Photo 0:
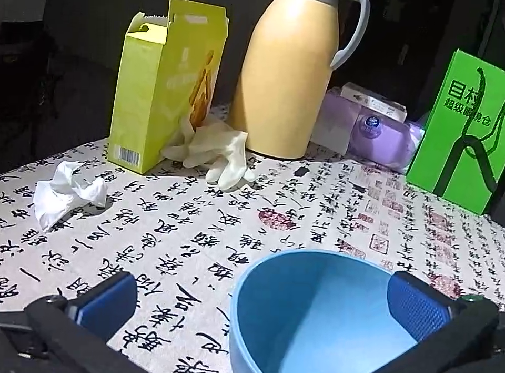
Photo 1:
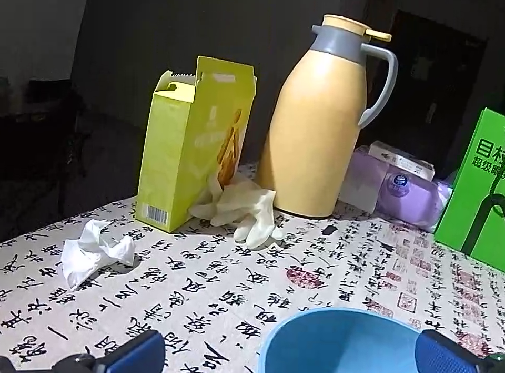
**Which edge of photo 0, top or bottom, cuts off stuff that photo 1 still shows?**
top

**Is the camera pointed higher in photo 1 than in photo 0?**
yes

